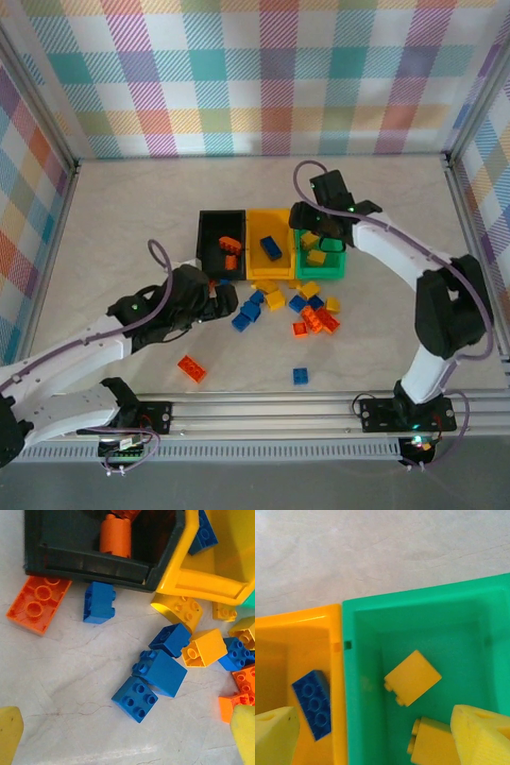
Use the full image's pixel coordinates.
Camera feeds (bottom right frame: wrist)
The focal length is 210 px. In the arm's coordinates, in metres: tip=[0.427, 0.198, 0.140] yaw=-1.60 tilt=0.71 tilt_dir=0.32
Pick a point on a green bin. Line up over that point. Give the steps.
Green bin: at (501, 589)
Going straight down, the gripper lands at: (404, 699)
Offset right in the image ≈ 0.071 m
Offset up in the image ≈ 0.070 m
Image right, in the arm's axes = (cos(yaw), sin(yaw)) = (cos(-1.60), sin(-1.60)) = (-0.029, -1.000)
Image up, in the arm's axes = (-sin(yaw), cos(yaw)) = (1.000, -0.029)
Move = offset right × image right + offset up × image up = 0.071 × (-0.029, -1.000) + 0.070 × (1.000, -0.029) = (0.068, -0.073) m
Goal = tip + move = (0.427, 0.198) + (0.068, -0.073) = (0.495, 0.125) m
Length of the move = √(0.068² + (-0.073)²) = 0.100 m
Lined up before moving (within 0.02 m)? 0.100 ≥ 0.02, so no
